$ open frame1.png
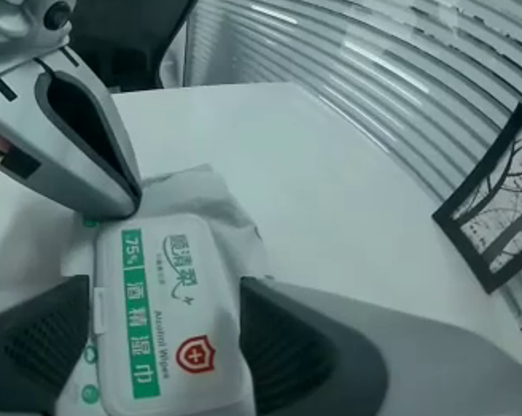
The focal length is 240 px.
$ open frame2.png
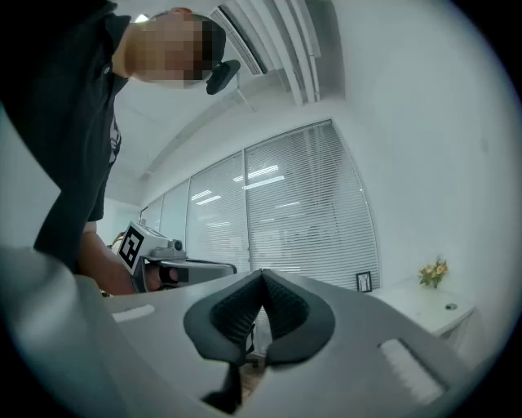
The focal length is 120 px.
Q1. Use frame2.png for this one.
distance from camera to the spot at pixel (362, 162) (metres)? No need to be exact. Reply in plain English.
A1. Maybe 0.90 metres.

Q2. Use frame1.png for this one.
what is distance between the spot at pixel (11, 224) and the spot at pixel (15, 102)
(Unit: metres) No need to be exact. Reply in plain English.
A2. Around 0.12 metres, point to point.

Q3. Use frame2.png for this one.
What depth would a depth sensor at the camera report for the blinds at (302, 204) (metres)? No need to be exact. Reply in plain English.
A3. 1.10 metres from the camera.

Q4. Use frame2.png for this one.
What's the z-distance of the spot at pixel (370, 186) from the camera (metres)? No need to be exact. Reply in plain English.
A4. Its depth is about 0.84 metres.

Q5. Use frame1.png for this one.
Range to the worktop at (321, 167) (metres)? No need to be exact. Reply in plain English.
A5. Roughly 0.29 metres from the viewpoint.

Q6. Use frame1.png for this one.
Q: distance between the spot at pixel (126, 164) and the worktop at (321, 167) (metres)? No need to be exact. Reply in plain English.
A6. 0.22 metres or so.

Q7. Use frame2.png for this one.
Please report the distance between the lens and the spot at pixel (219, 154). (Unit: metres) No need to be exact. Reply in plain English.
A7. Depth: 1.74 metres.

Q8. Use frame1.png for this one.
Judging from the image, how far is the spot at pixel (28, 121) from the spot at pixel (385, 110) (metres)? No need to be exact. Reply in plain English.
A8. 0.43 metres

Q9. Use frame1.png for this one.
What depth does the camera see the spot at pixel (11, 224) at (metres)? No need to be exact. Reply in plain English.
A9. I'd estimate 0.12 metres.

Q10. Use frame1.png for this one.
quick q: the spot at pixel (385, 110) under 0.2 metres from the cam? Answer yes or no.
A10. no

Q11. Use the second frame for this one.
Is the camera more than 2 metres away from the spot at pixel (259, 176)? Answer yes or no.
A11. no

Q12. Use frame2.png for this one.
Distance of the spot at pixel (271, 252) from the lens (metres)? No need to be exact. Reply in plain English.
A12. Somewhere near 1.13 metres.

